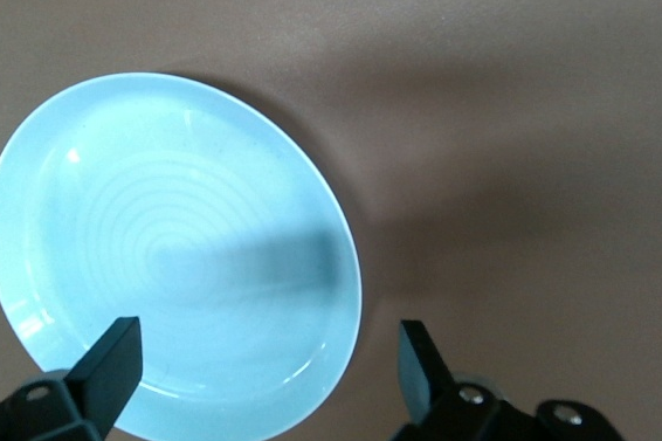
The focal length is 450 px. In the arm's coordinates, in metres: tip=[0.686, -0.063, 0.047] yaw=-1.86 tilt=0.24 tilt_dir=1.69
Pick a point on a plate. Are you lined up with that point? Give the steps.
Plate: pixel (146, 198)
Going straight down, the gripper lands at: (298, 284)
Error right in the image ≈ -0.071 m
Error up in the image ≈ 0.036 m
Image right, in the arm's axes = (cos(yaw), sin(yaw)) = (cos(-1.86), sin(-1.86)) = (-0.285, -0.958)
Image up, in the arm's axes = (-sin(yaw), cos(yaw)) = (0.958, -0.285)
Move = error right × image right + error up × image up = -0.071 × (-0.285, -0.958) + 0.036 × (0.958, -0.285) = (0.055, 0.058) m
Goal = tip + move = (0.686, -0.063) + (0.055, 0.058) = (0.741, -0.005) m
Distance to move = √(0.055² + 0.058²) = 0.080 m
Lined up (within 0.02 m)? 0.080 ≥ 0.02, so no
